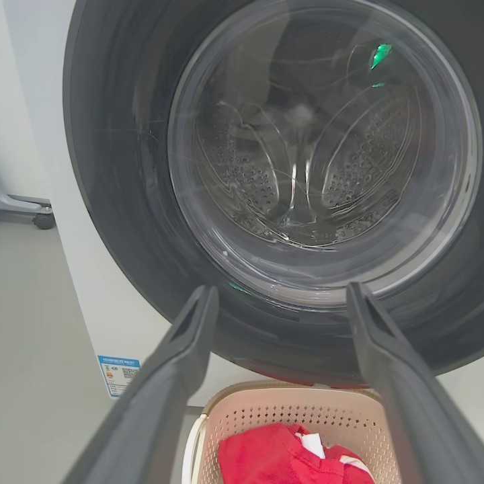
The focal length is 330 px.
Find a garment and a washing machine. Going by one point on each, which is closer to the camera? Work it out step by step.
Garment: pixel (263, 456), depth ≈ 41.9 cm
Washing machine: pixel (308, 145), depth ≈ 37.1 cm
Comparison: 37.1 < 41.9
Answer: washing machine
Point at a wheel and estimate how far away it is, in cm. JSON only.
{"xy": [39, 220], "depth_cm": 96.8}
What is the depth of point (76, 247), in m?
0.39
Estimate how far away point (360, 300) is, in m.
0.10
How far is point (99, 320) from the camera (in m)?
0.45
